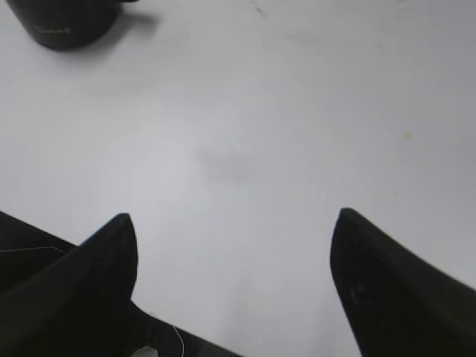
the mug located at <60, 24> side-to-side offset	13.6 cm left.
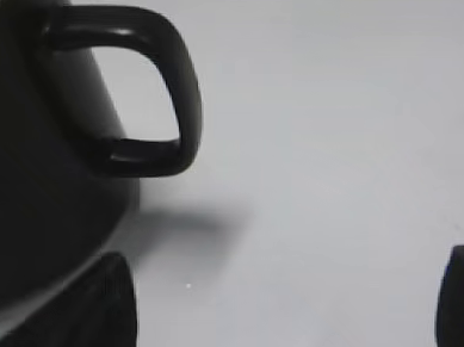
the mug located at <25, 166> side-to-side offset	6.4 cm left.
